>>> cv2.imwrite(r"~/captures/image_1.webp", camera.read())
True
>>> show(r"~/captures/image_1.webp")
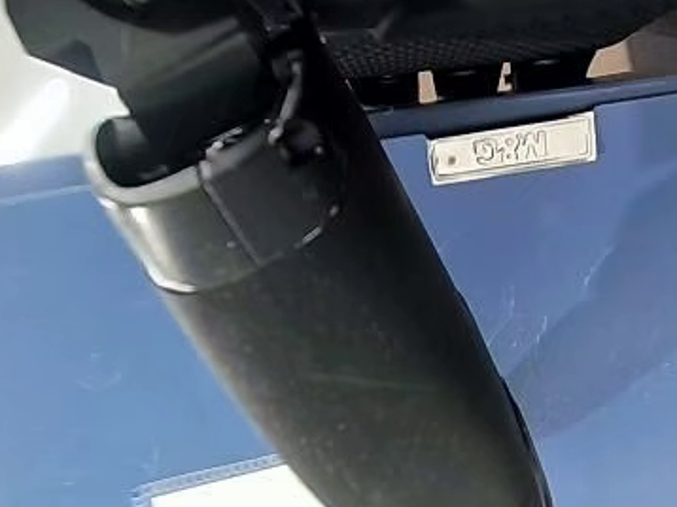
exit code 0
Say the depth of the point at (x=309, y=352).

6.4 cm

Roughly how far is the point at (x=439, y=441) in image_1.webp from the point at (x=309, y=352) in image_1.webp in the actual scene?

2.2 cm

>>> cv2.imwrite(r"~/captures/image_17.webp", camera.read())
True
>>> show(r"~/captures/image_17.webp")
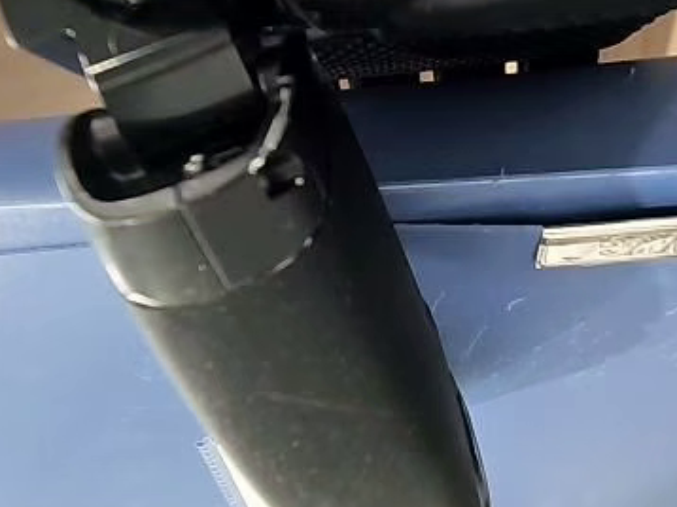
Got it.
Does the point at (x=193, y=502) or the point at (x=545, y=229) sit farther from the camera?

the point at (x=193, y=502)

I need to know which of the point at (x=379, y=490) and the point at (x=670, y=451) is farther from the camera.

the point at (x=670, y=451)

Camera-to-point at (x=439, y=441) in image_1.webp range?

7.2 cm

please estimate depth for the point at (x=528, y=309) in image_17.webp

11.1 cm

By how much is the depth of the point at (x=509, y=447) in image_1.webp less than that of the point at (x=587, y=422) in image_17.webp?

5.8 cm

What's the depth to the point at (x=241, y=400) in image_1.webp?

7.2 cm

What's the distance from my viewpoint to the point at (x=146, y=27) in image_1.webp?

5.1 cm

